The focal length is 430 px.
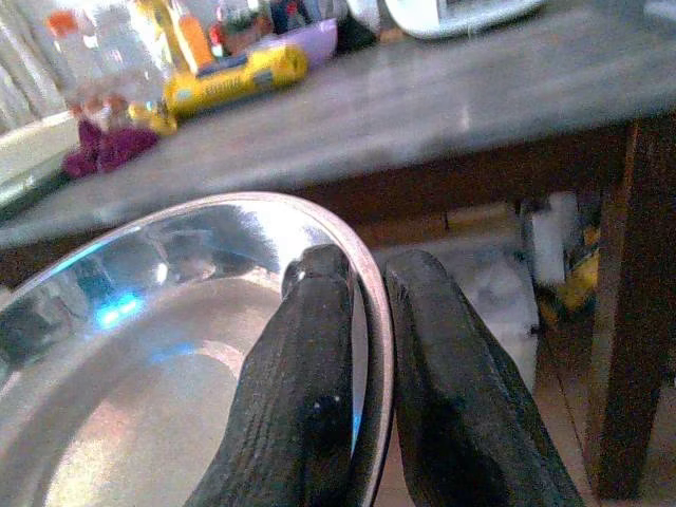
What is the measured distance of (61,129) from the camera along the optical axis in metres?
0.73

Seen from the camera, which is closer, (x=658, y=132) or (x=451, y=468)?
(x=451, y=468)

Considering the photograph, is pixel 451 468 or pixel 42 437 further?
pixel 42 437

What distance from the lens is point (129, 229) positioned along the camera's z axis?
184 millimetres

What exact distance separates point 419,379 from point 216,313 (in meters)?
0.12

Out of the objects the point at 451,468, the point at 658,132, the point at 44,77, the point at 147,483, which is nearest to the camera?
the point at 451,468

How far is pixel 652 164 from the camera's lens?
35.2cm

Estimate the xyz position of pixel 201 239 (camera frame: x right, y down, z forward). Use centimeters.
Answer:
(-5.6, -0.4, 17.6)

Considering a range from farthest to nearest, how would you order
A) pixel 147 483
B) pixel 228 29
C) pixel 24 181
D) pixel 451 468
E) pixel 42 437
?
pixel 228 29
pixel 24 181
pixel 42 437
pixel 147 483
pixel 451 468

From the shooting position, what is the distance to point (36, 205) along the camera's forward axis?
590mm

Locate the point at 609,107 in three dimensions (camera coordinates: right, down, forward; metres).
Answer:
(0.201, -0.105, 0.319)

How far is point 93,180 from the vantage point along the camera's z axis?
2.057ft

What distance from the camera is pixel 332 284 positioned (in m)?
0.08

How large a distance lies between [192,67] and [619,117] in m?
0.77

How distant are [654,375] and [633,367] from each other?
0.03 metres

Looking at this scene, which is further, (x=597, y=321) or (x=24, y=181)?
(x=24, y=181)

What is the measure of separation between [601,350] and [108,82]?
46.20 inches

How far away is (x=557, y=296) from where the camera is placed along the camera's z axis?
89.8cm

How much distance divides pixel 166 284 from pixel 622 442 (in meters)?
0.69

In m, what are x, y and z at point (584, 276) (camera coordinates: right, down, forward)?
(0.473, 0.054, 0.829)

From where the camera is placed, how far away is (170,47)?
95.1 centimetres

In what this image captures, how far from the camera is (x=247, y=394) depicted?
0.06 m

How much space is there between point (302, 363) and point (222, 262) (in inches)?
4.82
